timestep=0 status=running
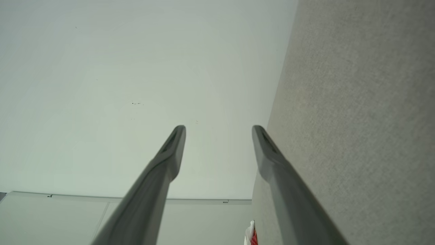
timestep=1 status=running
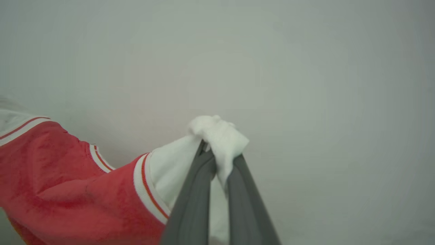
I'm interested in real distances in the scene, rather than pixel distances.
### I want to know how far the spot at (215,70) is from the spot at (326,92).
roughly 19.7 centimetres

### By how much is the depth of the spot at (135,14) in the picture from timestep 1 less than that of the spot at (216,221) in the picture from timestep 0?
76.4 centimetres

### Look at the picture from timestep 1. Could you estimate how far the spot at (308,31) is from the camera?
roughly 24.5 centimetres

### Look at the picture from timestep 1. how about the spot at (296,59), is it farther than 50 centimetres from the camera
no

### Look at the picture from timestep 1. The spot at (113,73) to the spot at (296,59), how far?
roughly 34.0 centimetres

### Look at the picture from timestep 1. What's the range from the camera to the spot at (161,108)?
roughly 32.5 centimetres

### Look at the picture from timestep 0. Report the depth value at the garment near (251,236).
roughly 59.9 centimetres

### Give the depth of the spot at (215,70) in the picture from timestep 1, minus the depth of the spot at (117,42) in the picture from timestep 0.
-27.5 centimetres

